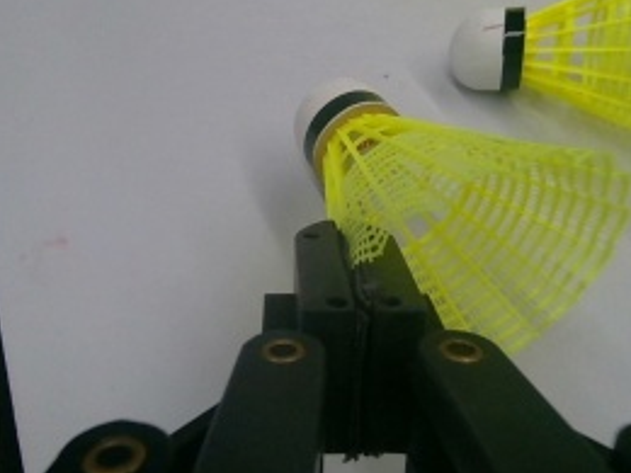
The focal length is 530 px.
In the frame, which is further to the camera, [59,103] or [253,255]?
[59,103]

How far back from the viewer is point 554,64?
0.169m

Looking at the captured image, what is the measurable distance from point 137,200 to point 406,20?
0.129m

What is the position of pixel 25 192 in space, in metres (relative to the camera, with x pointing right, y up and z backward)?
(-0.087, 0.013, -0.154)

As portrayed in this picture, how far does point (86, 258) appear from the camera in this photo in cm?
14.4

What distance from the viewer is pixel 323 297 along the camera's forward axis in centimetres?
8.1

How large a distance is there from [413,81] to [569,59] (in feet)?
0.165

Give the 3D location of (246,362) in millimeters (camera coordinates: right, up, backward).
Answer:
(-9, -17, -70)

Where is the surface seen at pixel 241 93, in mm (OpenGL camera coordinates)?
(-26, 50, -182)

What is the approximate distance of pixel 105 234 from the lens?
0.486 feet

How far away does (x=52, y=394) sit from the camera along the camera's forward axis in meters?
0.124

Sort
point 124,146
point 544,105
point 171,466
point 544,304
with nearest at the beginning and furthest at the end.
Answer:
point 171,466 < point 544,304 < point 124,146 < point 544,105

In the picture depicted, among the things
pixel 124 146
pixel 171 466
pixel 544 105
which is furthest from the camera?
pixel 544 105

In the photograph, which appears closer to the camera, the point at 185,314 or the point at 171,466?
the point at 171,466

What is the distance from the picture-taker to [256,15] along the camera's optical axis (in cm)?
20.6

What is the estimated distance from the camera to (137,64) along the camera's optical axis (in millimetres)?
186

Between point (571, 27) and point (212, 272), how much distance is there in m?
0.131

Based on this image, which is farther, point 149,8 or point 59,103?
point 149,8

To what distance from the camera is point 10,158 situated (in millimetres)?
160

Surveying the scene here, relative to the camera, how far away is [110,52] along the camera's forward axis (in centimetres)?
18.9

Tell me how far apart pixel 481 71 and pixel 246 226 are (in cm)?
9.5

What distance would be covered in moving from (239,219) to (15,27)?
0.123m

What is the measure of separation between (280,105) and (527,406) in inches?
5.50
